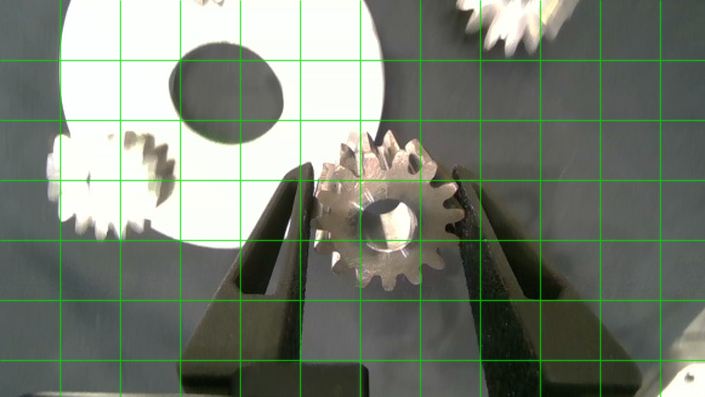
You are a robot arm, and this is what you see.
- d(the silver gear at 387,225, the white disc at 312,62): 10 cm
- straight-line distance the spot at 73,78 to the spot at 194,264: 10 cm
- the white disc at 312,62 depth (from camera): 18 cm
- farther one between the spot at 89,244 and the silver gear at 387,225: The spot at 89,244
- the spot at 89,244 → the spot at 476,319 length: 19 cm
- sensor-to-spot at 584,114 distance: 20 cm
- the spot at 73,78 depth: 16 cm
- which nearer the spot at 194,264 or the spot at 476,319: The spot at 476,319
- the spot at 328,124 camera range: 18 cm
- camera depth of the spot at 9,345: 20 cm
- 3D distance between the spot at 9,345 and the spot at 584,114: 32 cm
